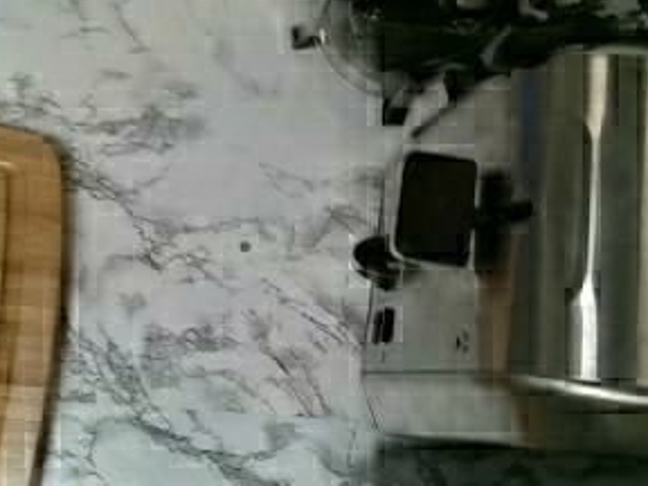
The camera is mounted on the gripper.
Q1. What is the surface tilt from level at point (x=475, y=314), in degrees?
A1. 75

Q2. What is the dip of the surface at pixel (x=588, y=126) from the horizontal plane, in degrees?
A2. 26

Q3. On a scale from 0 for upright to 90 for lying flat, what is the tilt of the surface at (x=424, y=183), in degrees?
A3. 87

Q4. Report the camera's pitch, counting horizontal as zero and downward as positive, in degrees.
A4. 74

